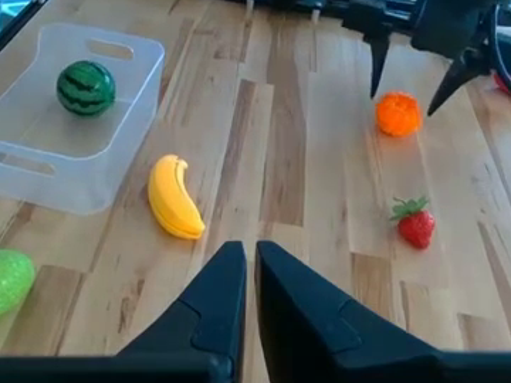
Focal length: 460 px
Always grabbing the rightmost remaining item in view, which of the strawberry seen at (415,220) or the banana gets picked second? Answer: the banana
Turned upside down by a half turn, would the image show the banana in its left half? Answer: no
